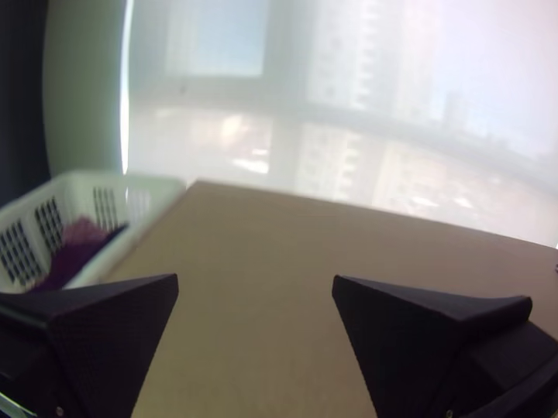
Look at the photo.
Query: Between point <147, 327> and point <115, 94>, what's closest to the camera?
Result: Point <147, 327>.
Query: Next, the distance between point <447, 177> and point <95, 101>. Measure in centimetres.
Result: 96.9 cm.
Query: Guess how far point <377, 329> is from the lens. Measure in centimetres.
Result: 7.5 cm.
Query: From where this photo was taken, how far away is point <277, 227>, in centimetres?
Result: 41.2 cm.
Query: how much behind point <377, 265> is point <447, 177>
Measure in centimetres.
Result: 23.3 cm.
Query: Checking: how far is point <95, 101> from my camera right now, in centimetres?
Result: 55.7 cm.
